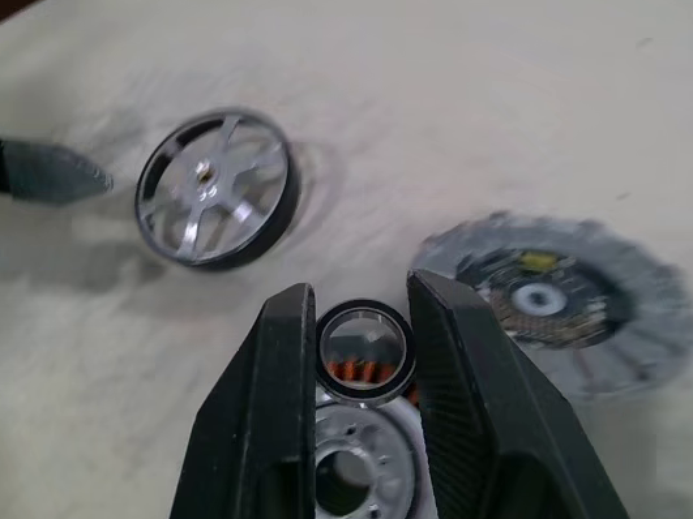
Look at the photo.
How much deeper does the spot at column 323, row 174 sit in the image than the spot at column 446, row 343? Report lengths in centimetres. A rough figure will do. Leave out the unit. -> 18
Roughly how far is the spot at column 259, row 65 from the spot at column 446, row 343 in the actual scene? Report lengths in centimetres. A rough figure will do. Leave out the unit. -> 32
Depth to the spot at column 282, row 60, please. Report lengths in centimetres. A rough figure will do. Leave out the unit. -> 34
If I'm looking through this camera, how far away is the spot at column 259, row 65? Report lengths in centimetres. A rough figure will do. Leave out the unit. -> 35
What's the distance to the spot at column 491, row 356 from the camera position? Report lengths in centimetres. A rough figure will do. Leave out the unit. -> 7
I'm wondering how far the spot at column 239, row 441 is from the spot at column 171, row 279. Report lengths in centimetres. A rough figure will do. Leave out the unit. -> 19
